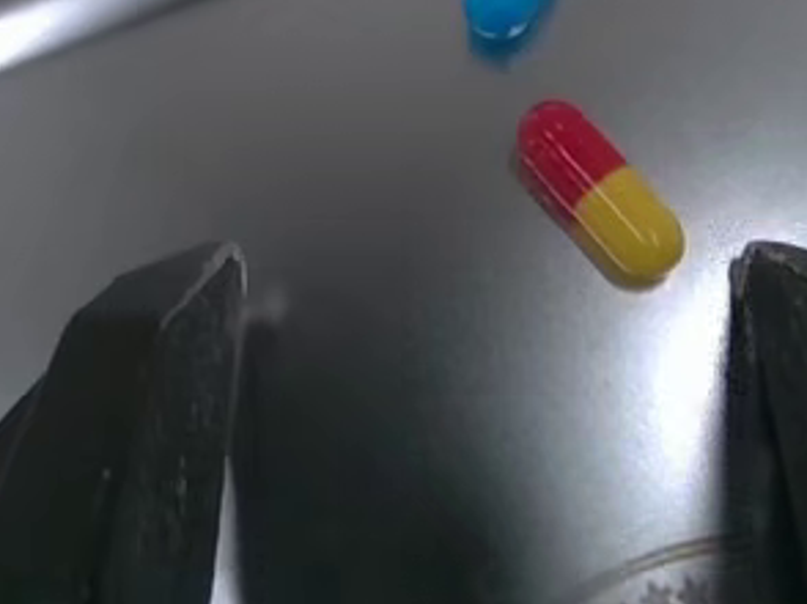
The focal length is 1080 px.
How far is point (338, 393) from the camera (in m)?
0.106
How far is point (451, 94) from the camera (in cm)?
11.5
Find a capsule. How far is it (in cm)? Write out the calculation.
Location: (575, 168)
Edge pixels: (527, 117), (669, 274)
Apparent size = √((669 − 527)² + (274 − 117)²) = 212 px
Real size ≈ 2.1 cm
Distance = focal length × real size / apparent size = 1080 × 2.1 / 212 = 10.7 cm
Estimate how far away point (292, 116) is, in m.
0.117
